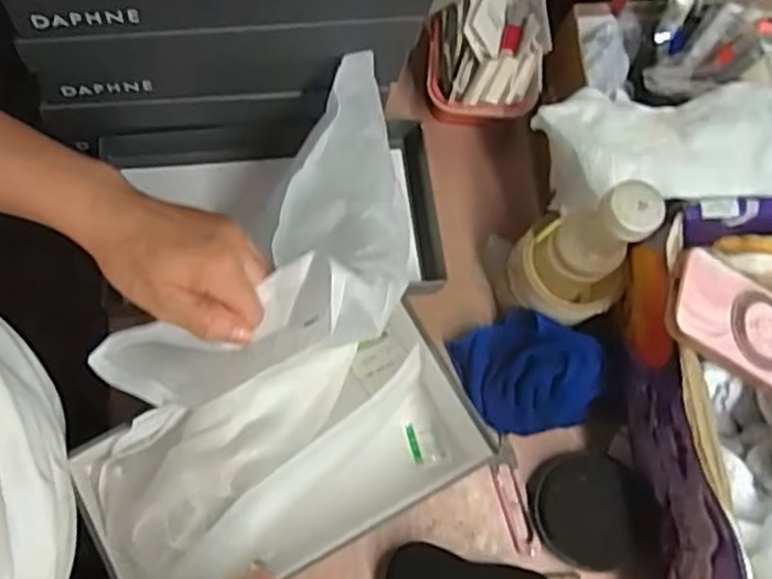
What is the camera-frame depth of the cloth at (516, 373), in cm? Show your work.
Edges: (449, 359), (604, 359)
Real size across the line of sight ≈ 13.0 cm
Apparent size = 604 − 449 = 155 px
Focal length ≈ 750 px
Distance from the camera = focal length × real size / apparent size = 750 × 13.0 / 155 = 62.9 cm
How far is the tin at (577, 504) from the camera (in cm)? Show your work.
Edges: (583, 449), (583, 572)
Real size across the line of sight ≈ 10.0 cm
Apparent size = 572 − 449 = 123 px
Distance from the camera = focal length × real size / apparent size = 750 × 10.0 / 123 = 61.0 cm
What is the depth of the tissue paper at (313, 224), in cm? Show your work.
Edges: (371, 54), (96, 376)
Real size across the line of sight ≈ 29.1 cm
Apparent size = √((371 − 96)² + (376 − 54)²) = 423 px
Distance from the camera = focal length × real size / apparent size = 750 × 29.1 / 423 = 51.6 cm
